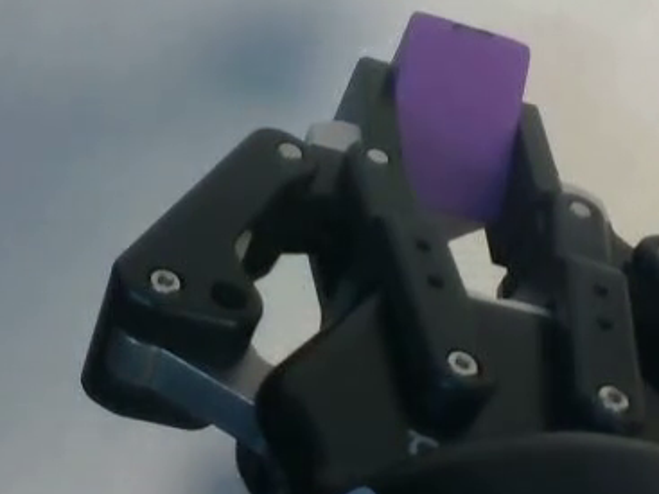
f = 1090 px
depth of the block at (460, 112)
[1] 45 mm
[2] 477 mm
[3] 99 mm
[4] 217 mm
[4]

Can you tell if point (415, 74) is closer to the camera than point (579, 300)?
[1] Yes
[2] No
[2]

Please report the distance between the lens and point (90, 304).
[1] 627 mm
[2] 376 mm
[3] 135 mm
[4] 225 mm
[2]

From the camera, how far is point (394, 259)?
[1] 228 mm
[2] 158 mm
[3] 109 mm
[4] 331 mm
[2]

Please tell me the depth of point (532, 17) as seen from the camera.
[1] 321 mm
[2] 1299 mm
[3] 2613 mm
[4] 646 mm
[1]

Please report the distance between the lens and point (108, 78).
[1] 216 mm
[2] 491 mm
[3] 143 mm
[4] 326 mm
[4]

